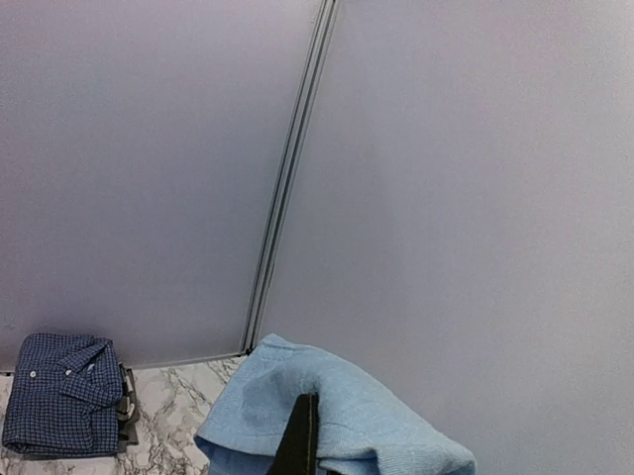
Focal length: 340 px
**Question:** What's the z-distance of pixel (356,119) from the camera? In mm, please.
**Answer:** It's roughly 641 mm from the lens.

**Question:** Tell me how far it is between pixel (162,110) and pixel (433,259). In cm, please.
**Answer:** The distance is about 56.2 cm.

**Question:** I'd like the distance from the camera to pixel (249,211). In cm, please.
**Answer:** 80.0 cm.

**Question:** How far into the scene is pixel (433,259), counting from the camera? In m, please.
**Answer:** Maybe 0.493 m.

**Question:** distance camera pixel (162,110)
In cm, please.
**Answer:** Roughly 59.9 cm from the viewpoint.

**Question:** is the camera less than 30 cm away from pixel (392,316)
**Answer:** no

